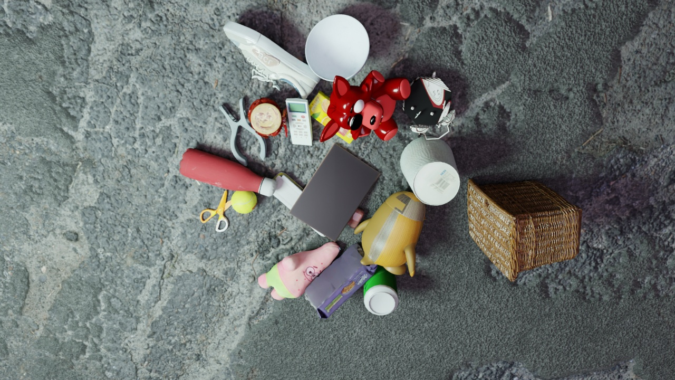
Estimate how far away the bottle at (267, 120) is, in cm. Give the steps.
Opposite edges: (266, 97), (266, 138)
True size parallel to the image plane: about 9.5 cm
Size in pixels = 138 - 97 = 41 px
Focal length: about 480 px
Distance from the camera = focal length * true size / size in pixels = 480 * 9.5 / 41 = 111.2 cm
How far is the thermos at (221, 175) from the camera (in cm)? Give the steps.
Opposite edges: (181, 160), (274, 190)
True size parallel to the image plane: about 24.5 cm
Size in pixels = sqrt((274 - 181)^2 + (190 - 160)^2) = 98 px
Distance from the camera = focal length * true size / size in pixels = 480 * 24.5 / 98 = 120.0 cm
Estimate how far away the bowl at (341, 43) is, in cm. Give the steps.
Opposite edges: (332, 14), (332, 81)
True size parallel to the image plane: about 14.8 cm
Size in pixels = 81 - 14 = 67 px
Distance from the camera = focal length * true size / size in pixels = 480 * 14.8 / 67 = 106.0 cm
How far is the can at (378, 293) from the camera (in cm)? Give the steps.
Opposite edges: (380, 266), (380, 315)
True size parallel to the image plane: about 13.0 cm
Size in pixels = 315 - 266 = 49 px
Distance from the camera = focal length * true size / size in pixels = 480 * 13.0 / 49 = 127.3 cm
